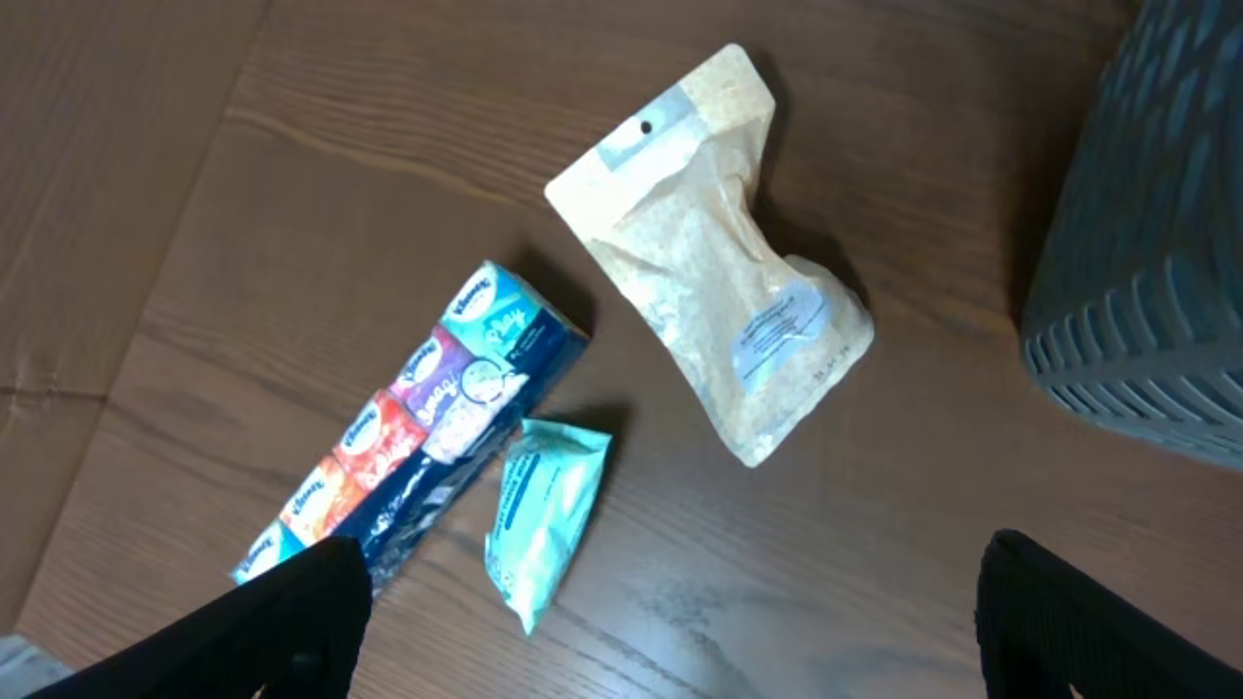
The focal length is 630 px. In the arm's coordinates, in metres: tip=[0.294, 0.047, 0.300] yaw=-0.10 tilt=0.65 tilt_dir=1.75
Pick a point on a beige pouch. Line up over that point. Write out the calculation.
Beige pouch: pixel (762, 323)
Where the gripper would land: (725, 483)
Error right in the image ≈ 0.024 m
Error up in the image ≈ 0.092 m
Image right, in the arm's axes = (cos(yaw), sin(yaw)) = (cos(-0.10), sin(-0.10)) = (0.995, -0.100)
Image up, in the arm's axes = (-sin(yaw), cos(yaw)) = (0.100, 0.995)
Move = error right × image right + error up × image up = 0.024 × (0.995, -0.100) + 0.092 × (0.100, 0.995) = (0.033, 0.089) m
Target = tip + move = (0.294, 0.047) + (0.033, 0.089) = (0.327, 0.136) m
Distance to move = √(0.033² + 0.089²) = 0.095 m
Lined up already (within 0.02 m)? 0.095 ≥ 0.02, so no
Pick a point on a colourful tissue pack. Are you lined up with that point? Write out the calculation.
Colourful tissue pack: pixel (430, 430)
Where the gripper would land: (725, 483)
Error right in the image ≈ -0.173 m
Error up in the image ≈ 0.031 m
Image right, in the arm's axes = (cos(yaw), sin(yaw)) = (cos(-0.10), sin(-0.10)) = (0.995, -0.100)
Image up, in the arm's axes = (-sin(yaw), cos(yaw)) = (0.100, 0.995)
Move = error right × image right + error up × image up = -0.173 × (0.995, -0.100) + 0.031 × (0.100, 0.995) = (-0.169, 0.048) m
Target = tip + move = (0.294, 0.047) + (-0.169, 0.048) = (0.125, 0.095) m
Distance to move = √((-0.169)² + 0.048²) = 0.176 m
Lined up (within 0.02 m)? 0.176 ≥ 0.02, so no
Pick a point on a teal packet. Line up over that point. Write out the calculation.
Teal packet: pixel (554, 459)
Where the gripper would land: (725, 483)
Error right in the image ≈ -0.097 m
Error up in the image ≈ 0.014 m
Image right, in the arm's axes = (cos(yaw), sin(yaw)) = (cos(-0.10), sin(-0.10)) = (0.995, -0.100)
Image up, in the arm's axes = (-sin(yaw), cos(yaw)) = (0.100, 0.995)
Move = error right × image right + error up × image up = -0.097 × (0.995, -0.100) + 0.014 × (0.100, 0.995) = (-0.095, 0.024) m
Target = tip + move = (0.294, 0.047) + (-0.095, 0.024) = (0.199, 0.071) m
Distance to move = √((-0.095)² + 0.024²) = 0.098 m
Lined up already (within 0.02 m)? 0.098 ≥ 0.02, so no
